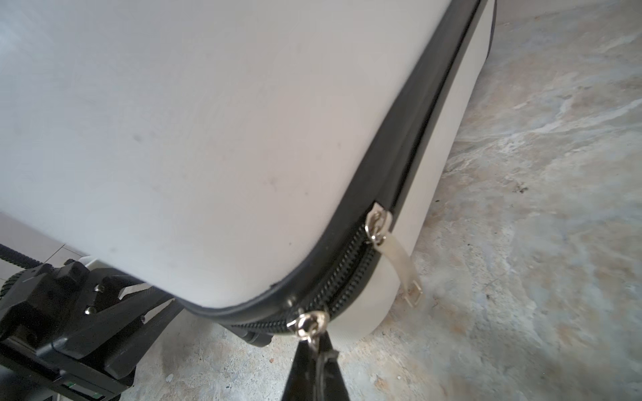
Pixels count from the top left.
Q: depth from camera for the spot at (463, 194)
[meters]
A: 0.195
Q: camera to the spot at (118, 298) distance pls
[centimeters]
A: 20.6
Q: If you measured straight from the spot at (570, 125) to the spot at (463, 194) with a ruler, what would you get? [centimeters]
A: 10.0
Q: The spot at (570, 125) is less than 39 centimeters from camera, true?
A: Yes.
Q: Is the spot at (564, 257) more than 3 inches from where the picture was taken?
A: Yes.
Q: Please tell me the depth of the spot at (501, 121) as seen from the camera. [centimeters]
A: 22.2
